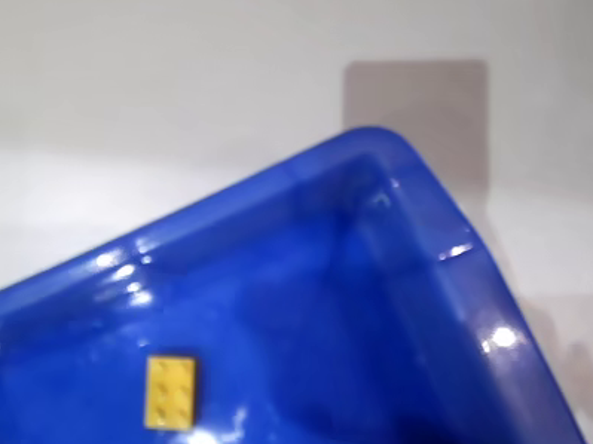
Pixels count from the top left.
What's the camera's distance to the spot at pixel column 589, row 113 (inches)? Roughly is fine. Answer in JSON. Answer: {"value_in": 8}
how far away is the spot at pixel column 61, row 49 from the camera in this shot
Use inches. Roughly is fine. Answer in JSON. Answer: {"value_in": 8}
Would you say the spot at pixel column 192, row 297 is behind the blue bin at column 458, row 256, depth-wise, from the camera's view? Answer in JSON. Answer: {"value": true}
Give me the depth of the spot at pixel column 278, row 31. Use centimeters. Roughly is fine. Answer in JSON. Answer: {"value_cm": 21}
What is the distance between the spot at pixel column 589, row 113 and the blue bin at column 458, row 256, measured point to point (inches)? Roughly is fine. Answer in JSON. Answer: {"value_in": 4}
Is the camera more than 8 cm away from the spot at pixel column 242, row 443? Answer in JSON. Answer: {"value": true}
